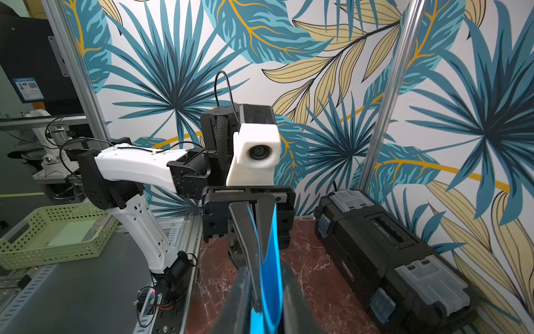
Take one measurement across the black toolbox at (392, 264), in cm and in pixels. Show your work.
Real size ~ 23.8 cm
Opposite edges: (359, 301), (417, 237)
Size in the image = sqrt((417 - 359)**2 + (301 - 237)**2) = 86 px
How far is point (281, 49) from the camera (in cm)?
58.6
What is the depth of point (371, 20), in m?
0.579
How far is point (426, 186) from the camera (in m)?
0.589
